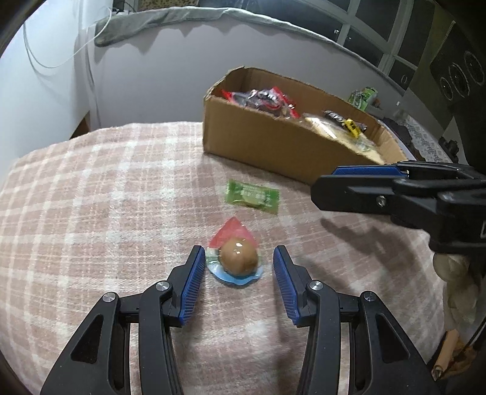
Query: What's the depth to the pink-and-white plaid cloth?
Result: ~12.8 centimetres.
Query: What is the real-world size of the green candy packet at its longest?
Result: ~4.7 centimetres.
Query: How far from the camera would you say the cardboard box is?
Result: ~15.8 centimetres.
